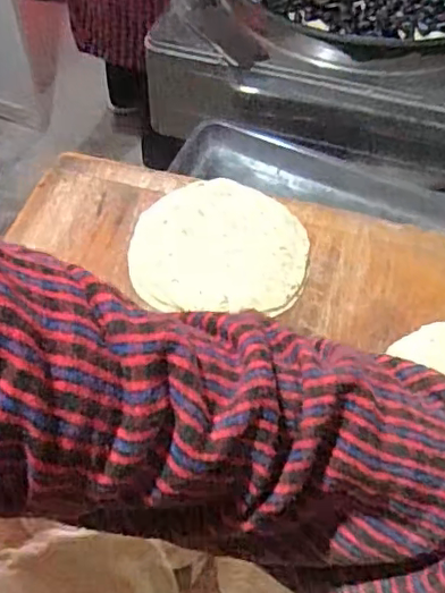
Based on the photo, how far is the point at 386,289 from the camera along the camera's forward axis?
0.625m

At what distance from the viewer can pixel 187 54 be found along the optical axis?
1090mm

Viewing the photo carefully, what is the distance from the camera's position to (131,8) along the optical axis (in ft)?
5.105

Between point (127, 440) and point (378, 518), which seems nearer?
point (127, 440)

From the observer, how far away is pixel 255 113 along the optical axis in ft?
3.769

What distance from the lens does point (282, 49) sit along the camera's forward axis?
1052 mm

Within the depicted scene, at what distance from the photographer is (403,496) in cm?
27.6

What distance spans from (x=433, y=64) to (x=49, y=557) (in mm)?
873

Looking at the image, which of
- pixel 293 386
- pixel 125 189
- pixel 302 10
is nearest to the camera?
pixel 293 386

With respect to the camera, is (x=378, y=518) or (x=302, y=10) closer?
(x=378, y=518)

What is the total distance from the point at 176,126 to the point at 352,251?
0.680 meters

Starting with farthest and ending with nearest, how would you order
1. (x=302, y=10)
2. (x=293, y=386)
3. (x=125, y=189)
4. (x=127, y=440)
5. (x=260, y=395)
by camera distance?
1. (x=302, y=10)
2. (x=125, y=189)
3. (x=293, y=386)
4. (x=260, y=395)
5. (x=127, y=440)

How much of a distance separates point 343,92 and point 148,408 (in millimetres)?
942

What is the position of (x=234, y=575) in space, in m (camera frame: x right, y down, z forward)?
(0.008, 0.194, 0.476)

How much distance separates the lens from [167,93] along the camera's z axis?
117.6 centimetres

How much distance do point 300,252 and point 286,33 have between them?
0.568 m

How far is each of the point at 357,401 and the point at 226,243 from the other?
14.89 inches

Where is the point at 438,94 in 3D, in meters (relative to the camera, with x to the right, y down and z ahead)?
(0.334, -0.314, 0.993)

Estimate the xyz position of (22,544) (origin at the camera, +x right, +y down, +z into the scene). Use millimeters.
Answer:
(-144, 177, 485)

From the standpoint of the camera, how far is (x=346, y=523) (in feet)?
0.952

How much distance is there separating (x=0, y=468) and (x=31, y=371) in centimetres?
3.2

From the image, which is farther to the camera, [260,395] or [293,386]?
[293,386]

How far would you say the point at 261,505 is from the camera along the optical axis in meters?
0.258
